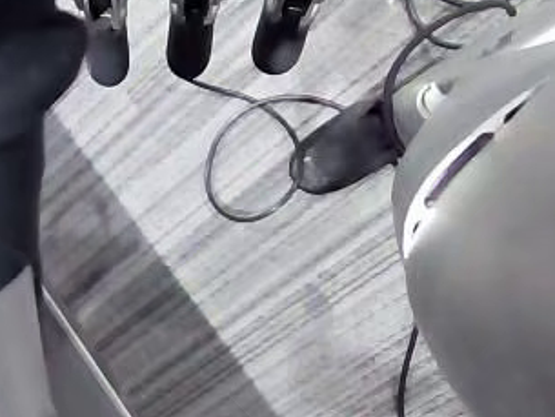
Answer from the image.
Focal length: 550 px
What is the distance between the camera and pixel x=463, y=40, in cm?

About 53.9cm

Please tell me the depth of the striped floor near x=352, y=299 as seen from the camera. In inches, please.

About 23.1in

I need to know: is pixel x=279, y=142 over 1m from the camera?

No

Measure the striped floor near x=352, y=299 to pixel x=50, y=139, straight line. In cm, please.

About 37.8cm

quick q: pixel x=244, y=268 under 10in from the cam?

No

